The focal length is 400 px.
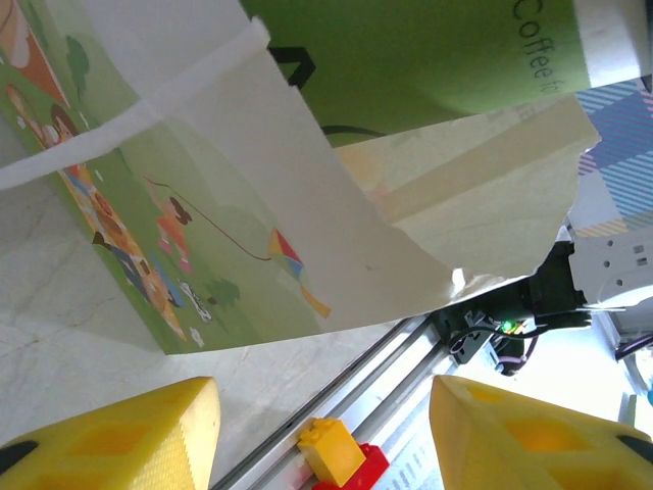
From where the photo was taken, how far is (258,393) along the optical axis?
32.5cm

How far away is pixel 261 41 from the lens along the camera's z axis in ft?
0.228

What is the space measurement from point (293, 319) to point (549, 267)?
354 mm

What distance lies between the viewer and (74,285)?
27.2 cm

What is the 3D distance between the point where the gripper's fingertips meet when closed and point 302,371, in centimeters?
26.9

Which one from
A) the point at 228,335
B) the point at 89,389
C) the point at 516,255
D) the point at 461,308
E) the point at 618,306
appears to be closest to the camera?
the point at 516,255

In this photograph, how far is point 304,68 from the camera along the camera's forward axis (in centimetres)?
10.3

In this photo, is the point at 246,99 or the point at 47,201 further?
the point at 47,201

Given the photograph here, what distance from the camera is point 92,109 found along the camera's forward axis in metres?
0.156

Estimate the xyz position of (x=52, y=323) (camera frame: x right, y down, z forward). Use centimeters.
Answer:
(-17.6, 5.0, 26.0)

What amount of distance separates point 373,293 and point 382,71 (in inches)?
2.16

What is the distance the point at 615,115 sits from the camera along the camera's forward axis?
600 mm

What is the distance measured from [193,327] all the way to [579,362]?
0.624m

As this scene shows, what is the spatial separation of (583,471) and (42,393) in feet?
0.958

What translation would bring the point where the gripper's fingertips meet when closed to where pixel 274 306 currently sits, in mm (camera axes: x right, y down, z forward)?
(-17, -13, 52)

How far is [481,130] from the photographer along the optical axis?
0.181 metres

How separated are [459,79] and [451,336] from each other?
15.88 inches

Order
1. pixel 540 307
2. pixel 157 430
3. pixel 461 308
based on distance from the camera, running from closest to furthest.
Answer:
pixel 157 430 < pixel 540 307 < pixel 461 308

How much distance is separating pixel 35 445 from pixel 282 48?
3.76 inches

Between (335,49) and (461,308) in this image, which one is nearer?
(335,49)

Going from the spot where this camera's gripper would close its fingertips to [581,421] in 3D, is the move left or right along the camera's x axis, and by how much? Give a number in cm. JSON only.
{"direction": "right", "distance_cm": 4.4}

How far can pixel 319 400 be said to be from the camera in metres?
0.355

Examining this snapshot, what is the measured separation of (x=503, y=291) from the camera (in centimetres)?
45.5

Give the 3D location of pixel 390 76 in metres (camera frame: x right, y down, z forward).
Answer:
(0.017, -0.042, 0.100)

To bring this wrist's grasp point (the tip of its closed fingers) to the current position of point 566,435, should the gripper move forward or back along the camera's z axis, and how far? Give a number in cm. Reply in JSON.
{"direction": "back", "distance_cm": 2.6}

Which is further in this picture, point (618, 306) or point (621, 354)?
point (621, 354)

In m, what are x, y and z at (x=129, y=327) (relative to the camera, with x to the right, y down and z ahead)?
(-0.137, 0.058, 0.284)
